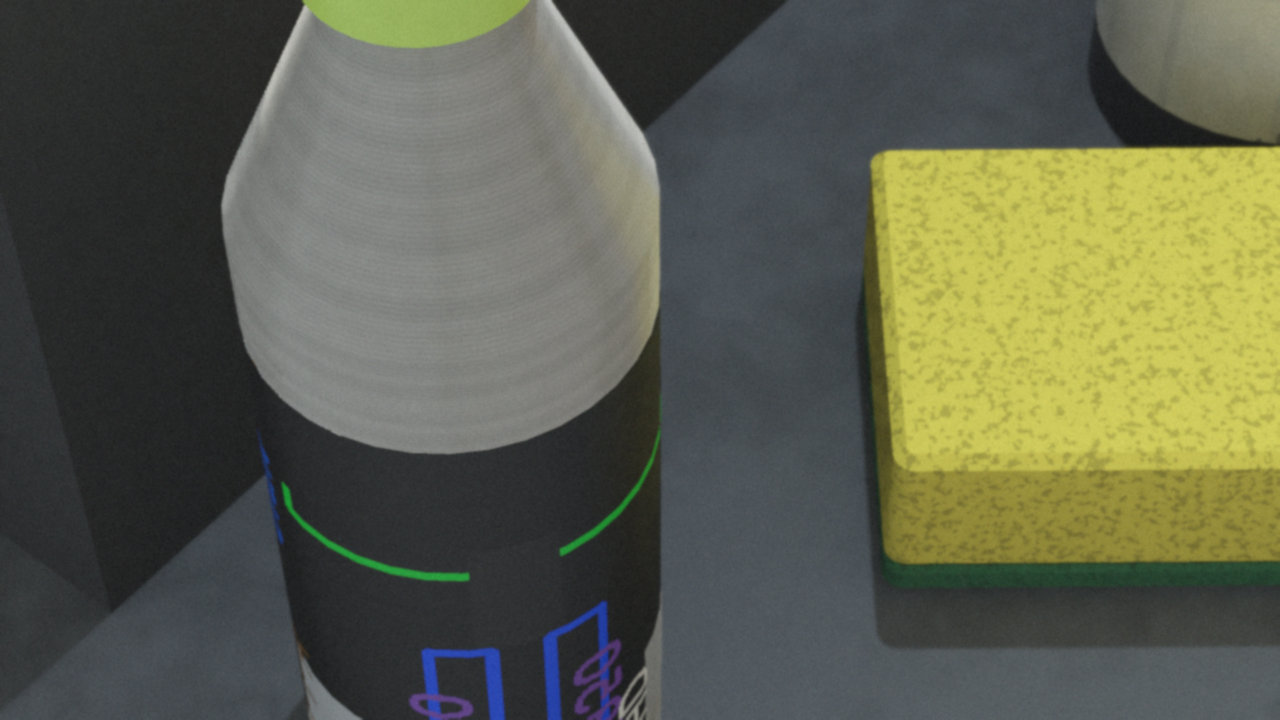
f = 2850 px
Operator: From the camera, how far is the surface at [1174, 260]?
Robot: 475 mm
Operator: is the camera less than 220 mm away from the surface at [29, 519]
Yes or no?
Robot: no
Operator: I want to know how far the surface at [915, 589] is from the camera.
Robot: 475 mm
Operator: distance from the surface at [139, 408] to the surface at [29, 519]?
Robot: 36 mm
